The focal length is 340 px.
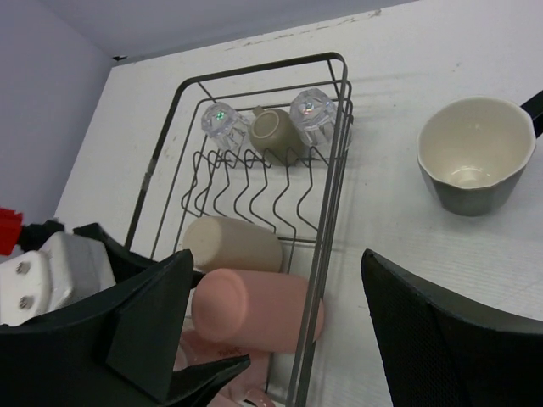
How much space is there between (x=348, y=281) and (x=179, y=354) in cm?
19.6

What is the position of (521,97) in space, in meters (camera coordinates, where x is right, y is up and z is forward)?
(0.265, 0.121, 0.359)

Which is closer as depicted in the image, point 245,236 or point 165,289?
point 165,289

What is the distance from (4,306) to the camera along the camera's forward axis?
0.470 ft

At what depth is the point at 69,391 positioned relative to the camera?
0.211 ft

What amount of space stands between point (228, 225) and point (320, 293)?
0.12 m

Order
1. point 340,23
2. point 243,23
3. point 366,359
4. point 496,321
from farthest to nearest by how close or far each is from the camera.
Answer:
1. point 243,23
2. point 340,23
3. point 366,359
4. point 496,321

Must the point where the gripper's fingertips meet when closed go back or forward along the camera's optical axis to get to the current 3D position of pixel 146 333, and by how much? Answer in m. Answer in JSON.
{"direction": "back", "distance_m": 0.049}

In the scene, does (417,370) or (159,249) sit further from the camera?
(159,249)

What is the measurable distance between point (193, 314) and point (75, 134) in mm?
715

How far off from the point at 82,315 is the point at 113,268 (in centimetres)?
18.6

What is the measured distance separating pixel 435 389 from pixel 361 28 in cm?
52.5

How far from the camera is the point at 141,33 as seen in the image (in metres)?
0.74

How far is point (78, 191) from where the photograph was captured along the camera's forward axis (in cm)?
71.4

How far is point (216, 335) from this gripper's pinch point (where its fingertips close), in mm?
150

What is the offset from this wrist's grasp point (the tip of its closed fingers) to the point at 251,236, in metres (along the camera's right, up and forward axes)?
(-0.028, -0.013, 0.214)

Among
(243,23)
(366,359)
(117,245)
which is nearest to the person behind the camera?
(117,245)

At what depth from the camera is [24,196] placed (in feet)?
2.35

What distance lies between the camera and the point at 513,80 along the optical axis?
368mm

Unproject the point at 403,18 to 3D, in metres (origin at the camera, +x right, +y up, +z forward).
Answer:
(0.176, 0.268, 0.464)

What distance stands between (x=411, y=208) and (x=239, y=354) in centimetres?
24.5

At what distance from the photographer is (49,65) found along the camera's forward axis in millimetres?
738

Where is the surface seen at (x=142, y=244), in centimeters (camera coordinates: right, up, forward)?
(-23.0, -6.1, 56.7)

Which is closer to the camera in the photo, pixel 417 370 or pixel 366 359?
pixel 417 370

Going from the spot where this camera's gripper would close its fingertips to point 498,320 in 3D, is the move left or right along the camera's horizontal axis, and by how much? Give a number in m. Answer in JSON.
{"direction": "right", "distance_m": 0.052}

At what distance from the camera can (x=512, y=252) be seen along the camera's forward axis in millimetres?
319

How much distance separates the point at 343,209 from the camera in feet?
1.36
